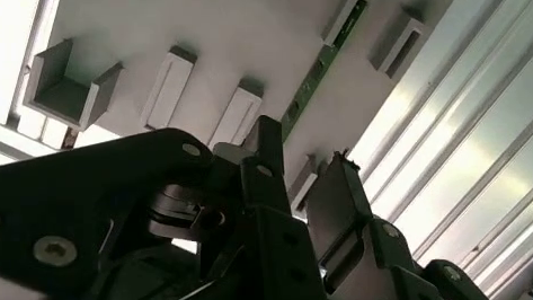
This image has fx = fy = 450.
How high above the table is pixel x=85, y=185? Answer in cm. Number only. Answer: 21.2
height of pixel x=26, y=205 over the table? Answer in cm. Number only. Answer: 22.2
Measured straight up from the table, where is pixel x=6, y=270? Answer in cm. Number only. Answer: 23.6
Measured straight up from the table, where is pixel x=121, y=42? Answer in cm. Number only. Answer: 0.0
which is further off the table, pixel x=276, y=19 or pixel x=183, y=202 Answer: pixel x=183, y=202
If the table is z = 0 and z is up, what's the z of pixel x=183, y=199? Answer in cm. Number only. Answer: 19.5
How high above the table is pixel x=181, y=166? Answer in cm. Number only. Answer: 19.2
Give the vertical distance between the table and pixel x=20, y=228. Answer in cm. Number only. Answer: 22.7
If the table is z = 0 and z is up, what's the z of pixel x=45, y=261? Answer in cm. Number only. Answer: 23.2
